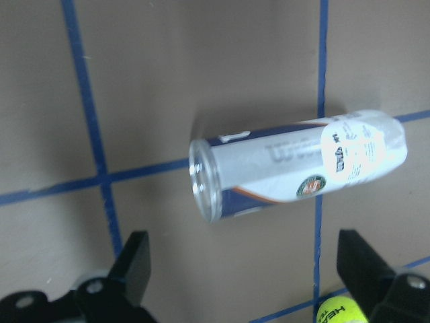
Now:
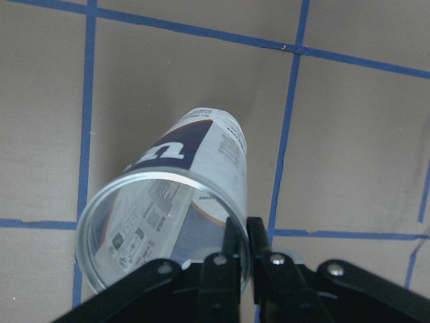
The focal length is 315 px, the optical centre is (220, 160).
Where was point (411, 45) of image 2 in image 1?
out of view
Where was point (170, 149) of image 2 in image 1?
moved
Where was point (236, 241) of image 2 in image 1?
moved
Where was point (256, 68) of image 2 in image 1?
out of view
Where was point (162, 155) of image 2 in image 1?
moved
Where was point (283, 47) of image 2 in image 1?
out of view
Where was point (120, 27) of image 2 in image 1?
out of view
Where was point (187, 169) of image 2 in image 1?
moved
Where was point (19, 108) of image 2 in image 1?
[9, 61]
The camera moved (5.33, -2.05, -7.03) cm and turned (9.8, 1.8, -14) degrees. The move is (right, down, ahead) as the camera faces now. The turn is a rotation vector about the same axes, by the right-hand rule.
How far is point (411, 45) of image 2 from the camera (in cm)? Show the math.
Match in image 1: out of view, so can't triangulate
Depth by eye ≈ 45.1 cm
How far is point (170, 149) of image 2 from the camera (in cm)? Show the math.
Match in image 1: it moved, so can't triangulate
Depth by eye ≈ 16.8 cm
